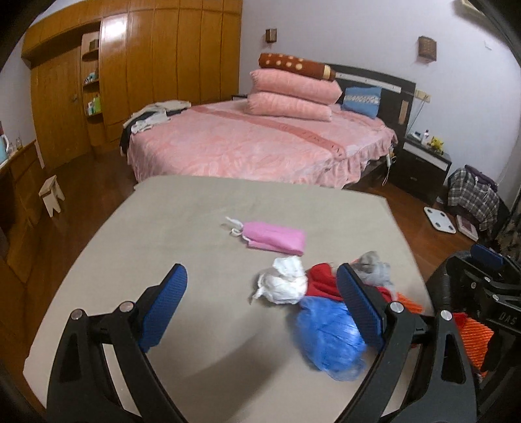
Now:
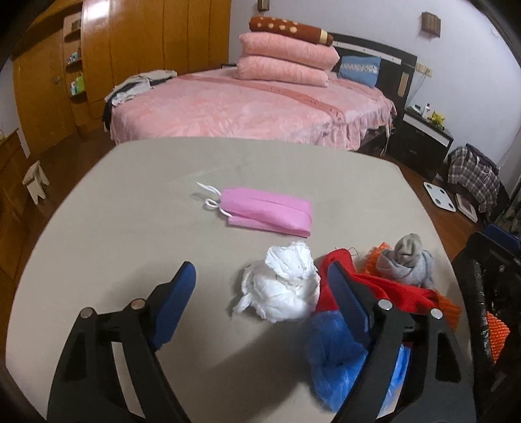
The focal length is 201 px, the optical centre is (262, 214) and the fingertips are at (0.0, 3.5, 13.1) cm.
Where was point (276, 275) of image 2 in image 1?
[279, 275]
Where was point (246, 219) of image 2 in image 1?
[260, 243]
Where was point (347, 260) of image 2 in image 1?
[327, 270]
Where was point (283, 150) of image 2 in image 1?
[287, 191]
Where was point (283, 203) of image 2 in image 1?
[285, 232]
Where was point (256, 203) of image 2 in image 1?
[267, 232]
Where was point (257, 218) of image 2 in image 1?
[267, 242]
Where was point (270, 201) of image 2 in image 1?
[276, 231]
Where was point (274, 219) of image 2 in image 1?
[279, 243]
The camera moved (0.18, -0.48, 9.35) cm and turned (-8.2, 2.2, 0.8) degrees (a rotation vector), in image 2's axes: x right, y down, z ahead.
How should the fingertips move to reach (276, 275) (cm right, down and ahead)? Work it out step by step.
Same point in image 1: (279, 275)
Lens distortion: small
Corrected for the turn = (279, 275) rotated by (8.2, -2.2, -0.8) degrees = (271, 244)
Parallax in y = 244 - 275 = -31 px
Pixels from centre = 244 - 214 = 30 px
Depth = (focal length × move down - pixels from centre × move ahead) / parallax = (201 × (-0.48) - 30 × 9.35) / (-31) = (-96.48 - 280.5) / (-31) = -376.98 / (-31) = 12.2 cm
Right of the camera ≈ 0.9 cm
Down from the camera ≈ 3.9 cm
Offset = (right, down, depth) - fingertips = (0.9, 3.9, 12.2) - (0.0, 3.5, 13.1) = (0.9, 0.4, -0.9) cm
Between the fingers? yes
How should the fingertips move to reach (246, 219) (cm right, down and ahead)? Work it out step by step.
Same point in image 1: (260, 243)
Lens distortion: small
Corrected for the turn = (260, 243) rotated by (8.2, -2.2, -0.8) degrees = (253, 214)
Parallax in x = 253 - 246 = 7 px, too small to triangulate
Estimated depth ≈ 19.1 cm
Right of the camera = (x - centre x) × depth / focal length = (246 - 262) × 19.1 / 201 = -1.5 cm
Down from the camera = (y - centre y) × depth / focal length = (219 - 214) × 19.1 / 201 = 0.5 cm
Offset = (right, down, depth) - fingertips = (-1.5, 0.5, 19.1) - (0.0, 3.5, 13.1) = (-1.5, -3.0, 6.0) cm
Between the fingers? no
